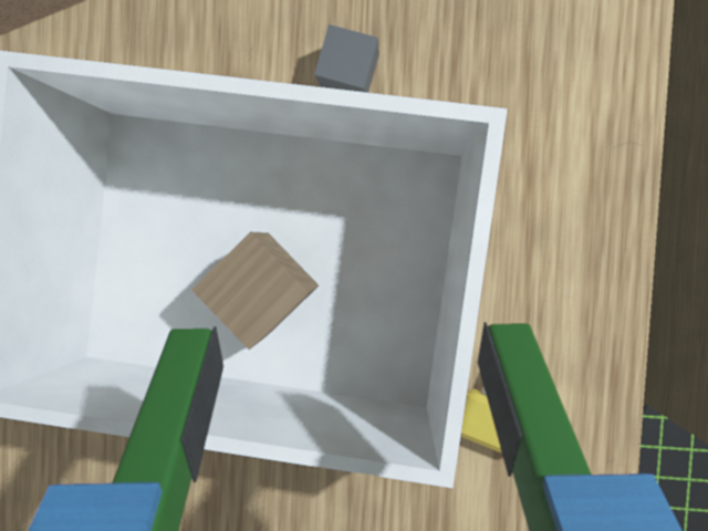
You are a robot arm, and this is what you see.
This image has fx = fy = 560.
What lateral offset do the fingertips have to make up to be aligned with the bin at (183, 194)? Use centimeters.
It comes to 8.6 cm left.
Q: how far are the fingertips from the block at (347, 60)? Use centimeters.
approx 15.0 cm
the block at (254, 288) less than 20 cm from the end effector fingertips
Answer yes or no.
yes
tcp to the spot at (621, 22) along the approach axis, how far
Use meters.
Around 0.166 m to go.
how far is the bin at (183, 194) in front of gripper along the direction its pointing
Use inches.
That'd be 5.3 in.
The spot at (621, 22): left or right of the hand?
Right, I think.
